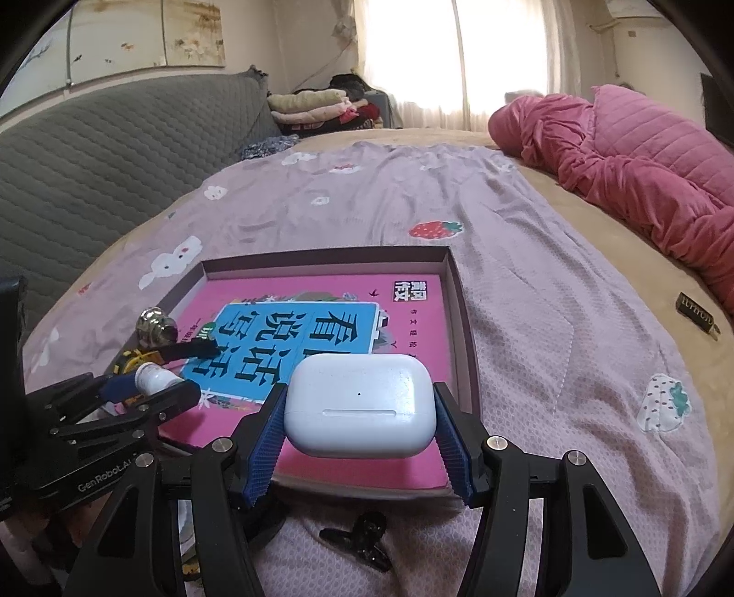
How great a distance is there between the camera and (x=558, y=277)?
0.839 ft

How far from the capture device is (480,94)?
5.961 feet

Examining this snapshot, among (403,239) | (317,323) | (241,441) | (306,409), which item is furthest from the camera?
(403,239)

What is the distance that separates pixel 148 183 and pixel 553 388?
3.653 feet

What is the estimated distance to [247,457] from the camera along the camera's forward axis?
68 millimetres

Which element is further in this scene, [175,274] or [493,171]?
[493,171]

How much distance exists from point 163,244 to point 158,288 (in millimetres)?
176

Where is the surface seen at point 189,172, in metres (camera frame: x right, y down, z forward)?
(-0.679, -0.556, 0.857)

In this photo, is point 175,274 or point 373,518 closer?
point 373,518

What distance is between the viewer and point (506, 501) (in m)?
0.050

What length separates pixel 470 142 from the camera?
0.954m

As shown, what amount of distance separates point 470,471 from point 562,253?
0.329 metres

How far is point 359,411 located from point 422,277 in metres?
0.201

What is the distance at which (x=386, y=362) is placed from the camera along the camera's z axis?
0.359 feet

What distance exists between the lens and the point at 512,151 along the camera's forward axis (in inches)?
29.08

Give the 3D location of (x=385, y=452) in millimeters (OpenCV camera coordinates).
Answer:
(8, 48, 90)

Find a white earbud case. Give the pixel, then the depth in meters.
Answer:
(360, 407), 0.096 meters

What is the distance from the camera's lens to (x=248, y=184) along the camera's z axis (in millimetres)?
647
